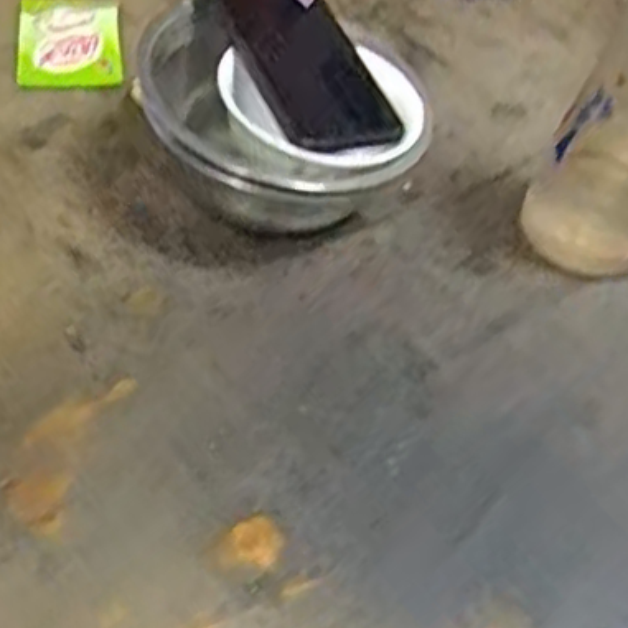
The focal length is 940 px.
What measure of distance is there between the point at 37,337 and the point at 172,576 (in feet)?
0.573

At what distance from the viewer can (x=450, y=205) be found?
2.286 feet

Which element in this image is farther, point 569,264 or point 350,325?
point 569,264

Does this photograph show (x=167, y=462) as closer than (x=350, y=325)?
Yes

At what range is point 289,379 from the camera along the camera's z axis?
0.554 m

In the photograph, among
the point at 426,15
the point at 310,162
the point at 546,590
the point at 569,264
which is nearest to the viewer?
the point at 546,590

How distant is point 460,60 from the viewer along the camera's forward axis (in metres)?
0.815

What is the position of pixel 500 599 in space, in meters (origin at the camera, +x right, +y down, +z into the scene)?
(0.095, 0.146, 0.480)

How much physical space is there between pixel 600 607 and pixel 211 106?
0.388 metres

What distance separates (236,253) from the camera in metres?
0.622

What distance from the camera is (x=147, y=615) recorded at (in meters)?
0.441

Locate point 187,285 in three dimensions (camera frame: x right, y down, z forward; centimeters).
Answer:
(-8.1, -1.8, 60.0)

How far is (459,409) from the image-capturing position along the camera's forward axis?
22.12 inches

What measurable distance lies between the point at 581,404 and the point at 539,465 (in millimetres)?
63

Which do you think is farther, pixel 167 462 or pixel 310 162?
pixel 310 162

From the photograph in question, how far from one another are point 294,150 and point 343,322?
107 mm

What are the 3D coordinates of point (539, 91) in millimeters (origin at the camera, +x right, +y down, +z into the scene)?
(173, -170, 799)

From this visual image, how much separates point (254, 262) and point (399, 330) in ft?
0.338

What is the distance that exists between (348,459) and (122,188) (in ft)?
0.849

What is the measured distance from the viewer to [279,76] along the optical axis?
0.613 m

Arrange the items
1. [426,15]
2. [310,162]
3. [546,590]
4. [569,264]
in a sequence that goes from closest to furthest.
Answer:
[546,590] → [310,162] → [569,264] → [426,15]

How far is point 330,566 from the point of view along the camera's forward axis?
0.477 metres

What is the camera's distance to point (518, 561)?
49.8cm
